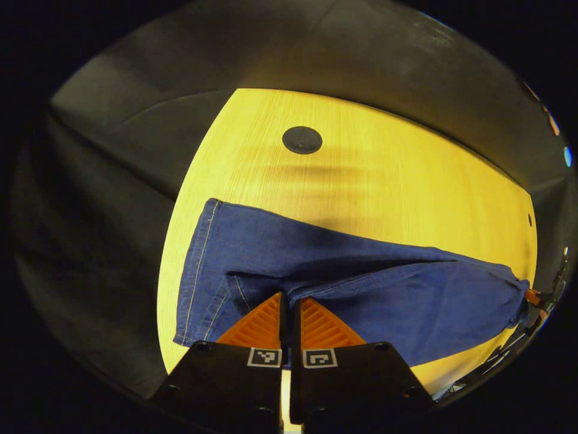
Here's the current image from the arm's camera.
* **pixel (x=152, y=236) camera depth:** 51.8 centimeters
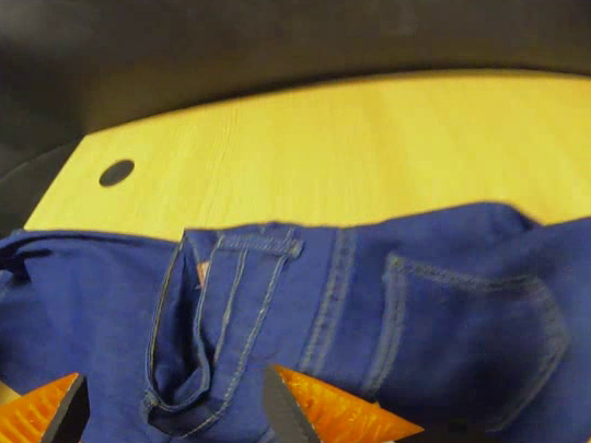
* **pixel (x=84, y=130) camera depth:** 49.5 centimeters
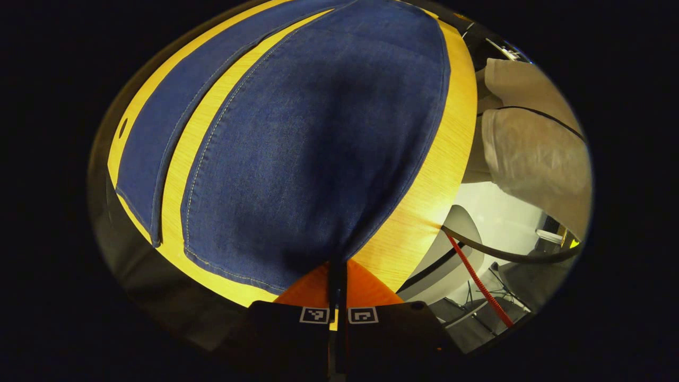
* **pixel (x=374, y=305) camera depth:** 7.3 centimeters
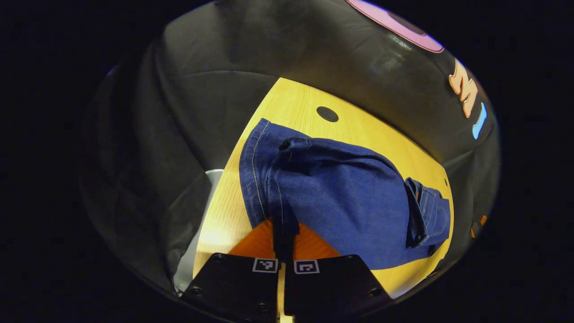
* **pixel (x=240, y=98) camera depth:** 36.4 centimeters
